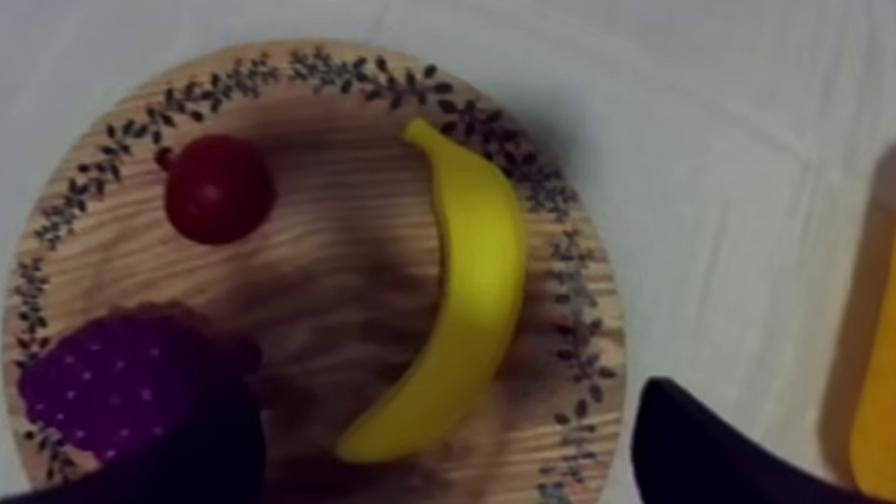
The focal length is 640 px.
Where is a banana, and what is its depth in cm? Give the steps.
Pixel: (464, 289)
Edges: (412, 452), (476, 155)
Apparent size = √((476 - 412)² + (452 - 155)²) = 304 px
True size ≈ 12.5 cm
Depth = focal length · true size / apparent size = 640 · 12.5 / 304 = 26.3 cm
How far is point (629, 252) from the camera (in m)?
0.291
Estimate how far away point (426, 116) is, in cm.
27.3
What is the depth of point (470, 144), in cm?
27.4
